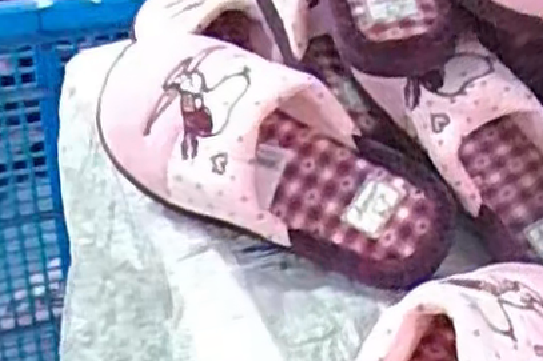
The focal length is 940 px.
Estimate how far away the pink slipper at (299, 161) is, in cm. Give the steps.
Opposite edges: (101, 84), (454, 225)
Real span across the view ~ 22.7 cm
Span in the image = sqrt((454 - 101)**2 + (225 - 84)**2) = 380 px
Distance = focal length * real span / span in the image = 940 * 22.7 / 380 = 56.2 cm
